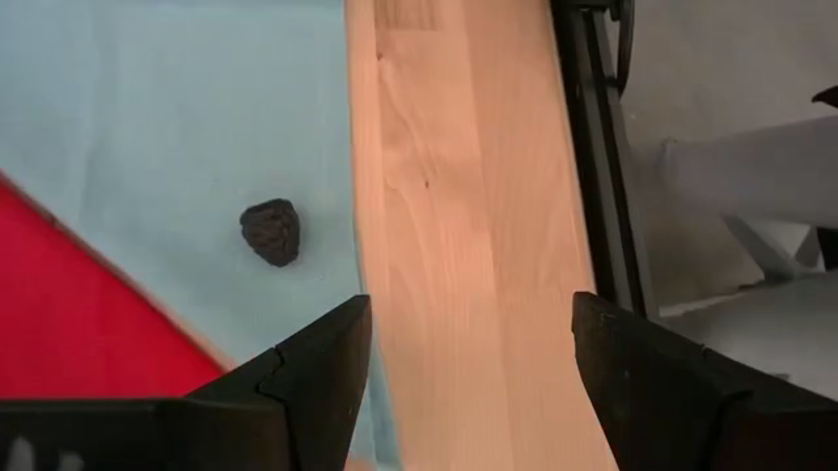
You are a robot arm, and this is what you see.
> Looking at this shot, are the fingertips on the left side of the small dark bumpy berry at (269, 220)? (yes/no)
No.
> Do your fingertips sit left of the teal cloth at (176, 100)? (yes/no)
No.
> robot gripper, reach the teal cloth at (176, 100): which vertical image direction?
Up.
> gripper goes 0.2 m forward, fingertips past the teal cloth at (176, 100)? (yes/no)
Yes.
